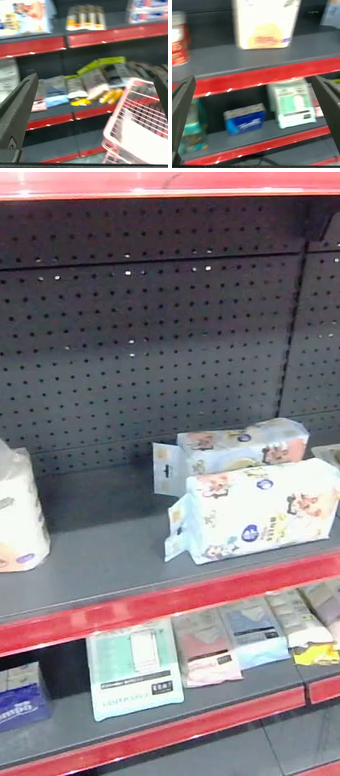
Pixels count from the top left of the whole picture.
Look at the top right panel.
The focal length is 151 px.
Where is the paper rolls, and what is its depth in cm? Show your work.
Location: (266, 23)
Edge pixels: (234, 24), (295, 24)
Size in the image = 295 - 234 = 61 px
Actual size ≈ 17.1 cm
Distance from the camera = focal length * actual size / size in the image = 151 * 17.1 / 61 = 42.3 cm
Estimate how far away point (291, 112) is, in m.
0.718
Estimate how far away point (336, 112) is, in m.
0.095
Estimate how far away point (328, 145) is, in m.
1.055
